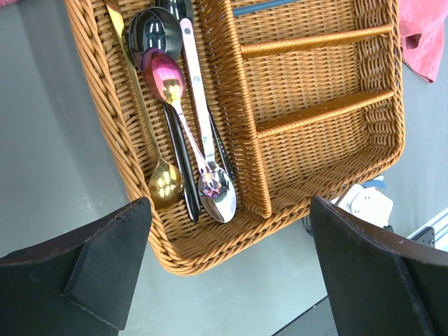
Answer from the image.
1. Please estimate the fingertips' distance from the iridescent pink spoon at column 164, row 77. In mm, please. Number only.
154
2. At what distance from the camera does the silver spoon at column 218, row 199 appear (mm)? Number only.
292
3. Please estimate how far the gold spoon at column 166, row 183 lies ahead of the gripper tips along its pointing axis. In mm, please. Number only.
82
4. How far forward until the jaws are level with the black spoon at column 157, row 31 (mm)? Number only.
160
5. What's the left-right separation from the fingertips to the gold spoon at column 166, row 183 (mm)? Number only. Use signs: + is right.
-63
6. need to line the fingers up with the black spoon at column 157, row 31, which way, left or right?
left
